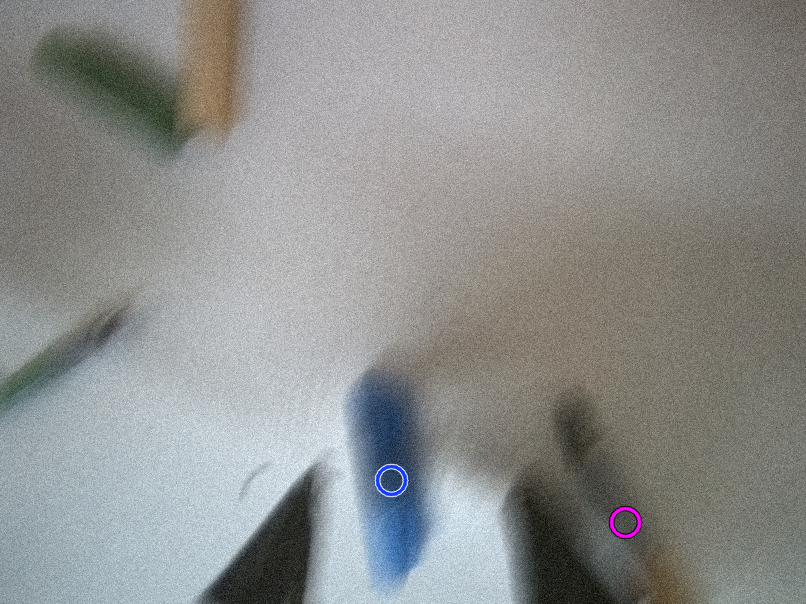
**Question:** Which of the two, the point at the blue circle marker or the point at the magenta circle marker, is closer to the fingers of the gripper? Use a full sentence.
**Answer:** Of the point at the blue circle marker and the point at the magenta circle marker, the manipulator's fingertips sit nearer to the point at the blue circle marker.

